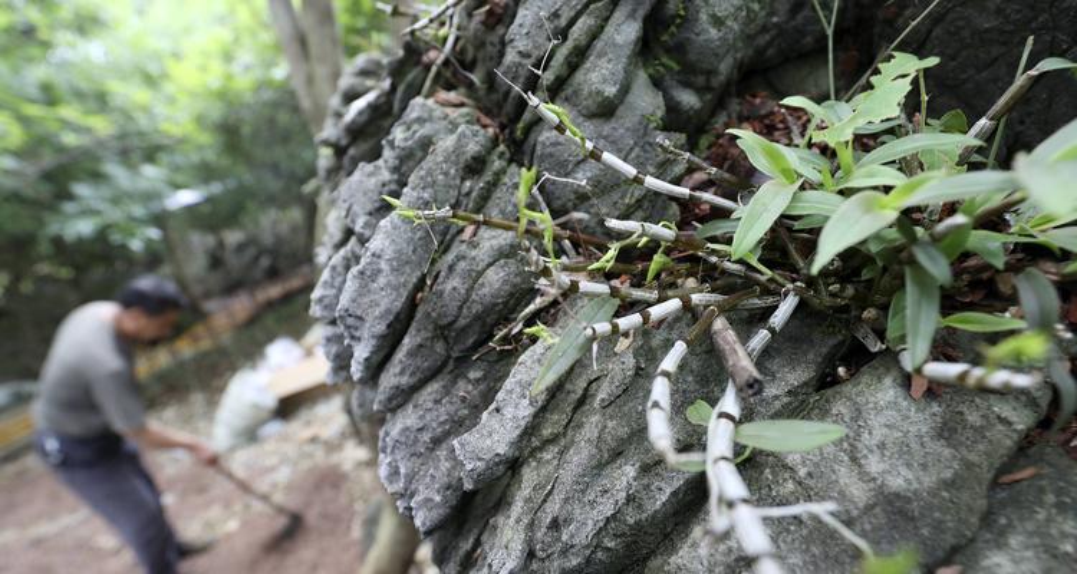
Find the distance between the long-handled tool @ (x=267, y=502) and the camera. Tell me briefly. The depth is 9ft.
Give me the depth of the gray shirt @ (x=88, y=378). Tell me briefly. Maybe 7ft.
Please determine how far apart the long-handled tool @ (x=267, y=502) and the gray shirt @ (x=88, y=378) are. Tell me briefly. It comes to 3ft.
